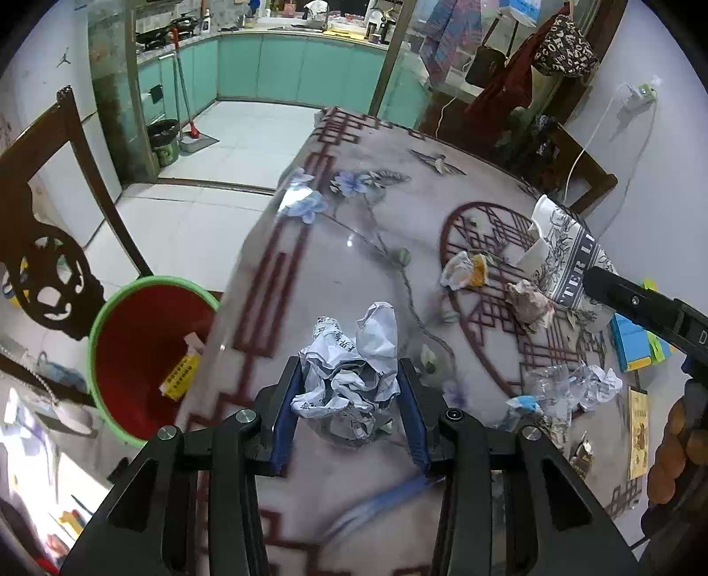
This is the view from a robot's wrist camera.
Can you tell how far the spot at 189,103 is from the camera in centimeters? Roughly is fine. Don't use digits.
one hundred fifty-nine centimetres
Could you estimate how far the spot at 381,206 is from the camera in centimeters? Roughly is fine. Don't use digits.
thirty-nine centimetres
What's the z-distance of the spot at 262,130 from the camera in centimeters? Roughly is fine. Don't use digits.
one hundred seventy-eight centimetres
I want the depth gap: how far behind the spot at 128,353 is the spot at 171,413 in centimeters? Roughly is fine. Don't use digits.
six centimetres
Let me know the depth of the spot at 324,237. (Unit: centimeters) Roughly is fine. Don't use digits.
thirty-three centimetres
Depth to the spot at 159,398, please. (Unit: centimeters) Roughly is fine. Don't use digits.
forty centimetres
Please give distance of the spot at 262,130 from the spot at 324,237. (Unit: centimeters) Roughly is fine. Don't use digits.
one hundred ninety-eight centimetres
